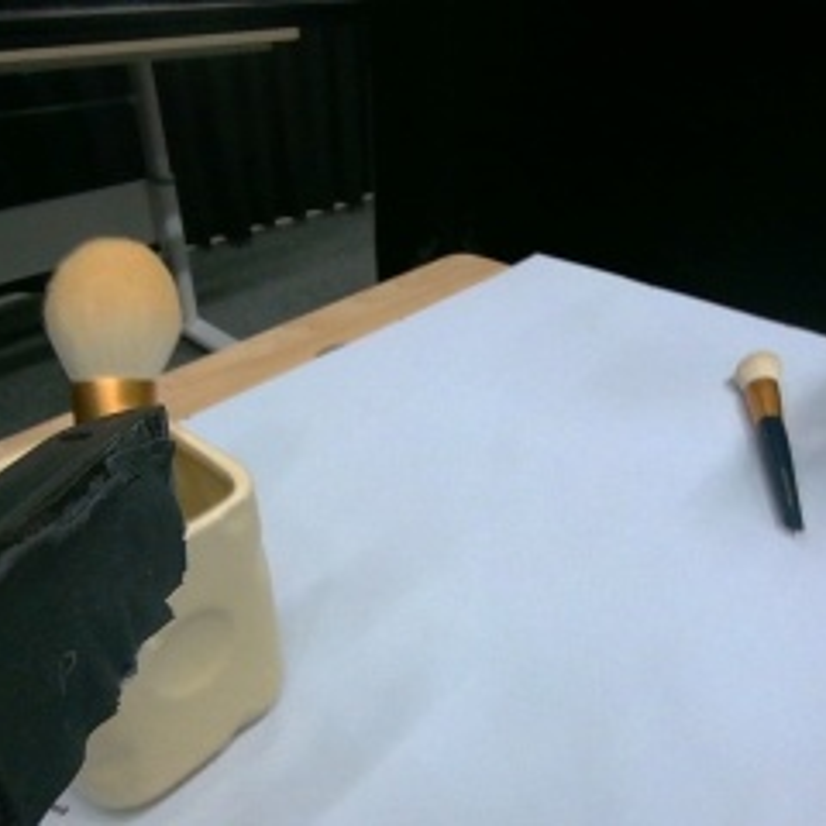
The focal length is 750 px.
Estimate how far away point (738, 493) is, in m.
0.425
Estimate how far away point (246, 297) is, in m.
2.126
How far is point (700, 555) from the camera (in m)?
0.383
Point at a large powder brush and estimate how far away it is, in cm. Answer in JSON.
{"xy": [111, 304], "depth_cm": 25.3}
